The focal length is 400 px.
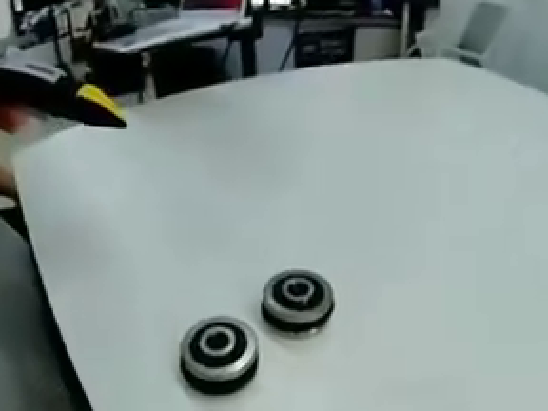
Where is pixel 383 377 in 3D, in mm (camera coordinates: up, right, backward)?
(-94, 62, -204)

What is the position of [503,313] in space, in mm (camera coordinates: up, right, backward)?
(-70, 163, -245)

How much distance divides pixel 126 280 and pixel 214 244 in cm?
7.4

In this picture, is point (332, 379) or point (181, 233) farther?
point (181, 233)

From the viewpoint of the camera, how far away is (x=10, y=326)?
0.727 feet

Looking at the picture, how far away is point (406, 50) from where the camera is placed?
8.107ft

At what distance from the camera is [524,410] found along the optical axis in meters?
0.178

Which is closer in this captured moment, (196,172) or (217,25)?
(196,172)

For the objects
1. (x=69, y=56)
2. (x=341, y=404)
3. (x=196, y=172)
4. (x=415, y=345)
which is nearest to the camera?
(x=341, y=404)

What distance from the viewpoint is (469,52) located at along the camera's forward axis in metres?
2.087

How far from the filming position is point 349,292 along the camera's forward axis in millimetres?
265

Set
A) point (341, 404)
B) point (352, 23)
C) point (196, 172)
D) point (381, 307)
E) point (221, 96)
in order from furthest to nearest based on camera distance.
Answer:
1. point (352, 23)
2. point (221, 96)
3. point (196, 172)
4. point (381, 307)
5. point (341, 404)

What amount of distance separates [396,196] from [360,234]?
0.081m

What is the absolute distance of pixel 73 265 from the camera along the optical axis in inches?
11.43

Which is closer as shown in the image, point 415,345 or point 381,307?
point 415,345

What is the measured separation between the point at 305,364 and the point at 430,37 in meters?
2.674

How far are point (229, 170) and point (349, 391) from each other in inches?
10.84

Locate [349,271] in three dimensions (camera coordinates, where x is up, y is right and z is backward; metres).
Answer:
(-0.046, 0.054, -0.283)

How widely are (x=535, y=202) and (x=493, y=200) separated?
2.45 inches

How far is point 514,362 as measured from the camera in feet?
0.684

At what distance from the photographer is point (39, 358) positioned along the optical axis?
0.216 metres

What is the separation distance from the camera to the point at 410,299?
10.15 inches

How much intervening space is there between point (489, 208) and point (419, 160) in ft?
0.358
